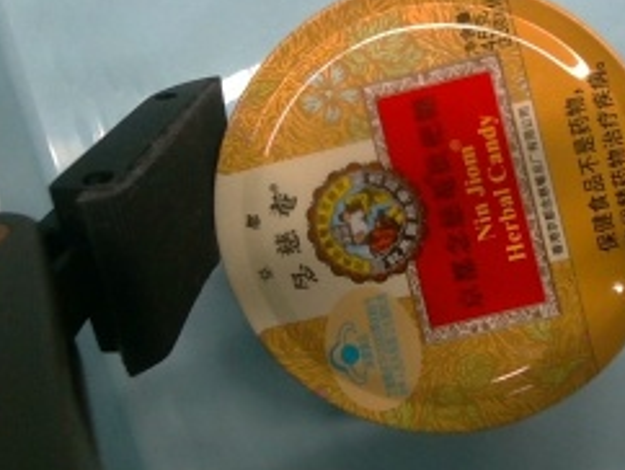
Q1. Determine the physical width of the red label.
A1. 0.013 meters.

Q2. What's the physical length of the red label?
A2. 0.031 meters.

